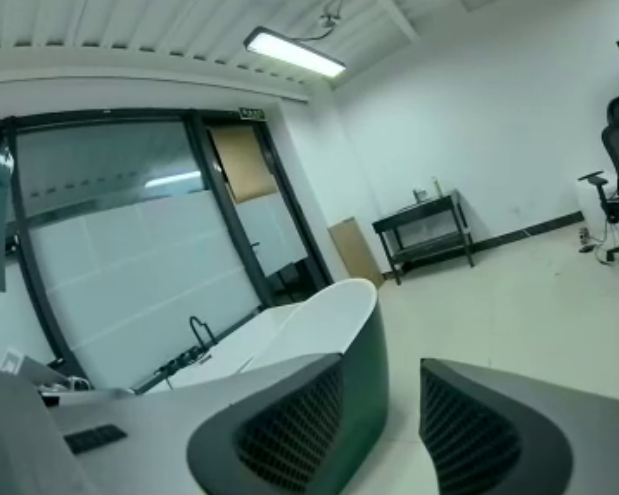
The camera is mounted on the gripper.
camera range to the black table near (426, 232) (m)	2.99
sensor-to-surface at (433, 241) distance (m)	2.75
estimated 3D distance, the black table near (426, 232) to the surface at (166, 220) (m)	2.75
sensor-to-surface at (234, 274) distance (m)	2.49
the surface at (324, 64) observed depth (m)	2.15
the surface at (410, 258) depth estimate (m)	2.80
